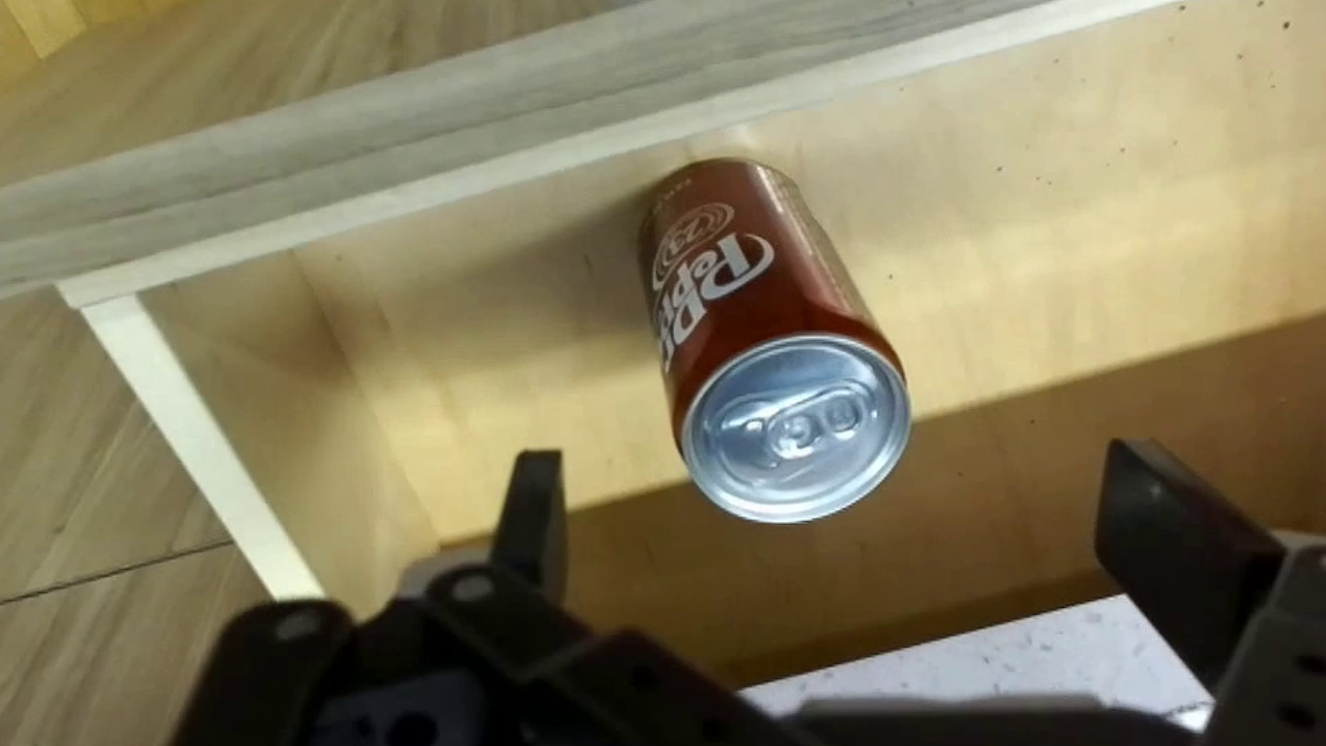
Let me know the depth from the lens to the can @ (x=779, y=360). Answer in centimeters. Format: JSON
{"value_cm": 22.5}
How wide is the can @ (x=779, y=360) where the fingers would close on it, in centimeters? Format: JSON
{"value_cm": 5.1}
